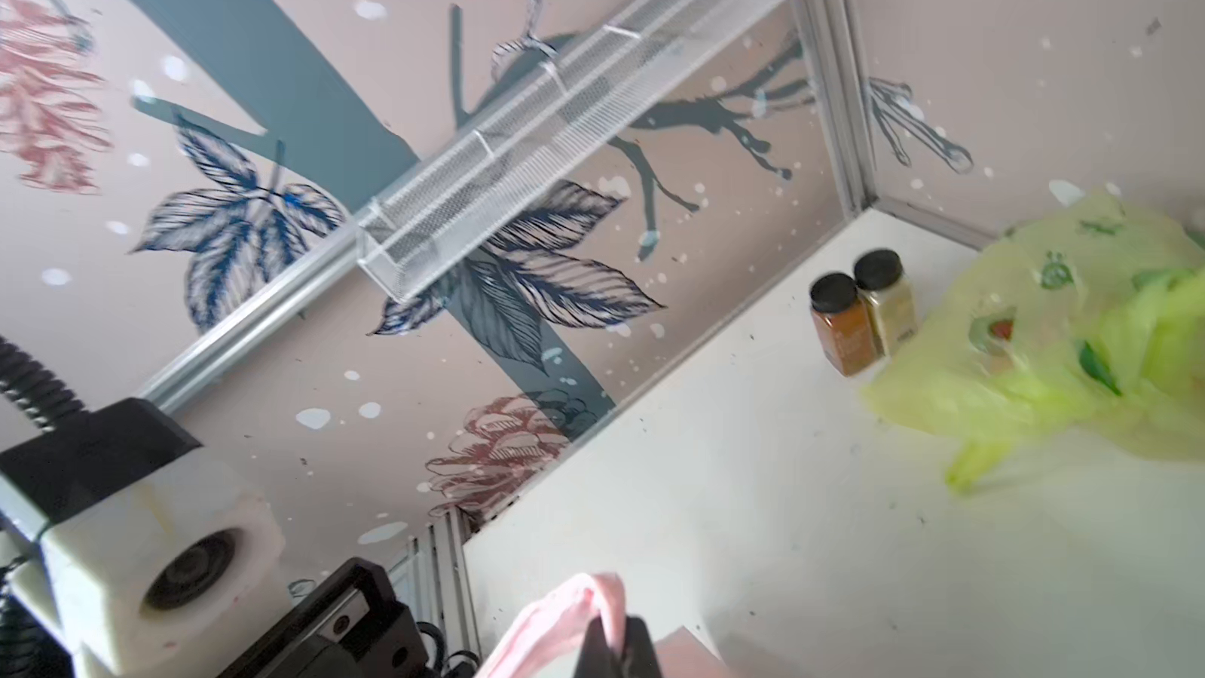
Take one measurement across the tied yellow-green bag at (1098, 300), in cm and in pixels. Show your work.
True size ~ 14.0 cm
Opposite edges: (1088, 197), (1112, 440)
Size in the image = sqrt((1112 - 1088)**2 + (440 - 197)**2) = 244 px
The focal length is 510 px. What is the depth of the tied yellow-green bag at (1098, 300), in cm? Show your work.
Depth = focal length * true size / size in the image = 510 * 14.0 / 244 = 29.3 cm
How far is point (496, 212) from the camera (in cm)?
47.5
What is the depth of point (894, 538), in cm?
44.2
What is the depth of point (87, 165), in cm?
42.9
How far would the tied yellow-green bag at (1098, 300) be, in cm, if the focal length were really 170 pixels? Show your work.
Depth = focal length * true size / size in the image = 170 * 14.0 / 244 = 9.8 cm
